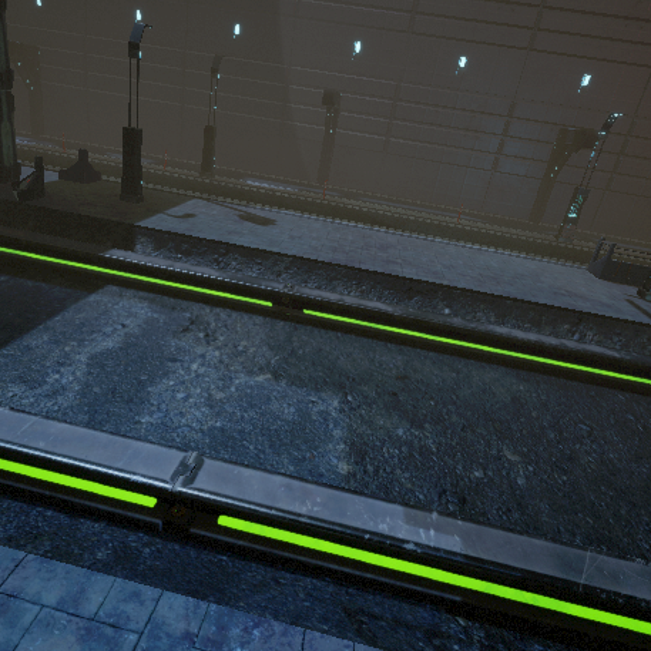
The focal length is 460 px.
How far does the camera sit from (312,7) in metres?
22.5

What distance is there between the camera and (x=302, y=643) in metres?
3.88

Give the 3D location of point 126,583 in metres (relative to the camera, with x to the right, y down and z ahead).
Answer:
(-1.72, 2.19, 4.00)

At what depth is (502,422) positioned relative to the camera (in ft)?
30.4

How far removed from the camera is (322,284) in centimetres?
1295

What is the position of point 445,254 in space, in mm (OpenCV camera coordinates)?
(4131, -2553, 16012)

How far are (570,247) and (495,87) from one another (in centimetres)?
950

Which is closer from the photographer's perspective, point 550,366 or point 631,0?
point 550,366

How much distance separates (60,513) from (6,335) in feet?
16.3

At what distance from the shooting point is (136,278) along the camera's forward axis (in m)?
11.9

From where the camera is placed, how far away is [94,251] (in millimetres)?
11674

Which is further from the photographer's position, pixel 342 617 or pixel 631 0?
pixel 631 0

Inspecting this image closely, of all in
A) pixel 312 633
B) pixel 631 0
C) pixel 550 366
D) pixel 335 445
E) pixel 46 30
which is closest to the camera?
pixel 312 633

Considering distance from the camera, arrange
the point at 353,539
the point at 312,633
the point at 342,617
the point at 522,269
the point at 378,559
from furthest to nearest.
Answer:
1. the point at 522,269
2. the point at 378,559
3. the point at 353,539
4. the point at 342,617
5. the point at 312,633

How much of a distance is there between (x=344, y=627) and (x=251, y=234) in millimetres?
11468

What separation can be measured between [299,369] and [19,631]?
6528 millimetres

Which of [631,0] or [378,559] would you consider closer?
[378,559]

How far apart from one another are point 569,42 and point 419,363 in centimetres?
2107

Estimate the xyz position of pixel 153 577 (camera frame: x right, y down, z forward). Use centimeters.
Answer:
(-181, 260, 487)

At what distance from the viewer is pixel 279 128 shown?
25.2 metres

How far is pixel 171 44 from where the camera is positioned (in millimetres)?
24026

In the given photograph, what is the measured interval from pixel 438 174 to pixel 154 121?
16.9m

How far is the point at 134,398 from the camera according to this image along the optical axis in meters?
7.86
